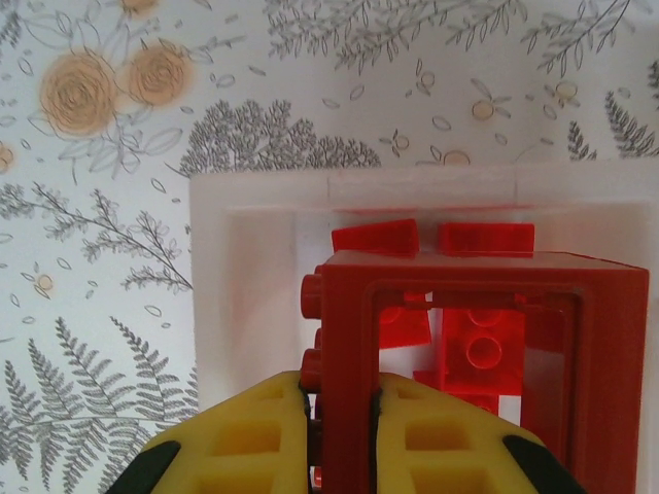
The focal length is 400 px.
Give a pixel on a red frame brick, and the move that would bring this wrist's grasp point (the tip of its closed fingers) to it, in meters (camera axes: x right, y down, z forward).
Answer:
[463,276], offset (0.023, -0.029, -0.017)

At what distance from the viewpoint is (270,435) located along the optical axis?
0.219ft

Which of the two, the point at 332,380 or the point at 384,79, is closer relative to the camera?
the point at 332,380

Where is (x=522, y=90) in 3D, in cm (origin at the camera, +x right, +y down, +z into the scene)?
(7.9, -6.6, 16.6)

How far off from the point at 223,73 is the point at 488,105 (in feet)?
0.39

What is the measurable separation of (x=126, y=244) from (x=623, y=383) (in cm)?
19.5

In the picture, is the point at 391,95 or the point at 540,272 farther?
the point at 391,95

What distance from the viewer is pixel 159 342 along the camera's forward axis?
0.629 ft

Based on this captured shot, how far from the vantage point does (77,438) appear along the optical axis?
200 mm

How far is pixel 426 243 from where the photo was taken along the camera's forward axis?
165mm

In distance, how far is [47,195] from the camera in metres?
0.20

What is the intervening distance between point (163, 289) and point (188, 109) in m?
0.09

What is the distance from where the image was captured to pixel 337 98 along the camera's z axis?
0.18m

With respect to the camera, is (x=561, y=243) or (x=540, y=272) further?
(x=561, y=243)

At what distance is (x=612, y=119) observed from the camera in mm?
162

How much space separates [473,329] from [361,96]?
4.22 inches

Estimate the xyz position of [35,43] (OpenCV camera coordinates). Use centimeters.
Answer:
(-14.4, -9.9, 19.2)

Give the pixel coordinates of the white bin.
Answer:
(258, 199)

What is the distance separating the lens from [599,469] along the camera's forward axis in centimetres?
8.0
